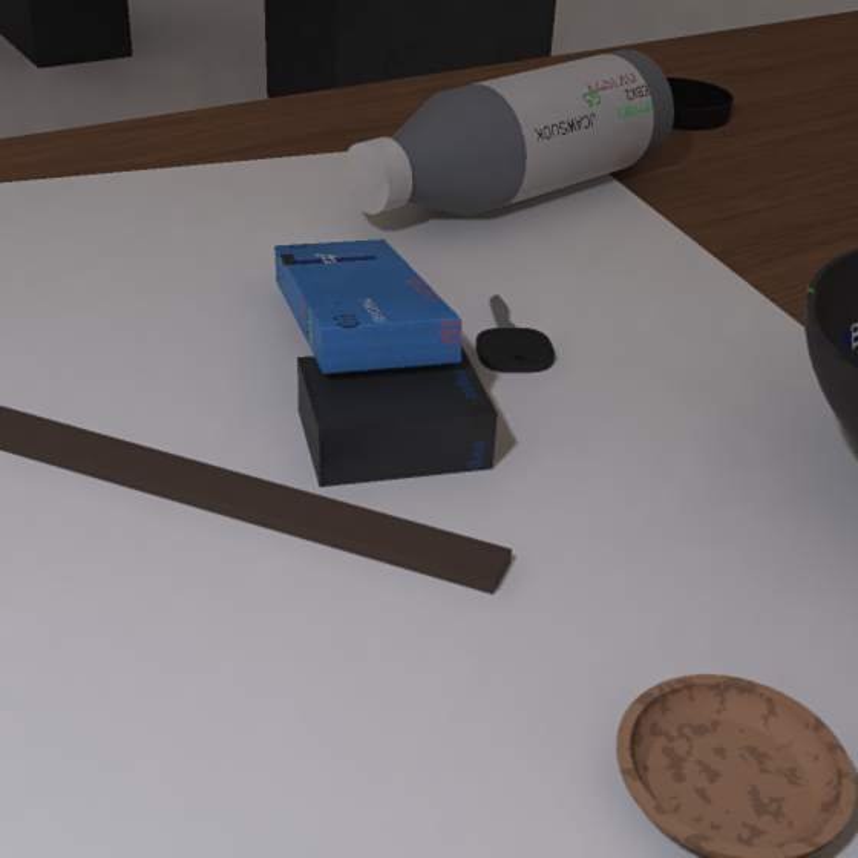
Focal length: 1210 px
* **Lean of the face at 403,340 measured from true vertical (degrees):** 12
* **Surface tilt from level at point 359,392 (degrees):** 0
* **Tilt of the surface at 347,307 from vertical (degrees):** 78
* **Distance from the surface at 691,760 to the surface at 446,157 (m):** 0.301
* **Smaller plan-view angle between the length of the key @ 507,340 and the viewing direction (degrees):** 9
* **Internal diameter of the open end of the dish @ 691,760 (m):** 0.048
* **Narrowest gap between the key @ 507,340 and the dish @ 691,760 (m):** 0.161
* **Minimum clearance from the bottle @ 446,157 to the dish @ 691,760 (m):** 0.267
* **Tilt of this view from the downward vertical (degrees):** 57
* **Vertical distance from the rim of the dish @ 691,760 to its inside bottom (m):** 0.007
